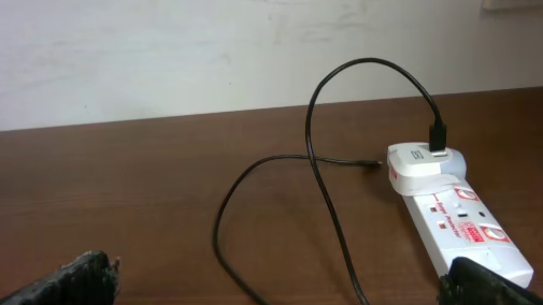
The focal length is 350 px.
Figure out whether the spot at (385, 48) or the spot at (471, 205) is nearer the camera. spot at (471, 205)
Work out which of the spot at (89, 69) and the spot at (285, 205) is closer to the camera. spot at (285, 205)
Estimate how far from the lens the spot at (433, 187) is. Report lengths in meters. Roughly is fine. 0.34
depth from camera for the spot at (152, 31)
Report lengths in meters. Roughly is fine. 0.57
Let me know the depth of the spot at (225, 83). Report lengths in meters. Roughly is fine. 0.61
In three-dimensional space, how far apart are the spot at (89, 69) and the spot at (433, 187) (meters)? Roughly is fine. 0.57
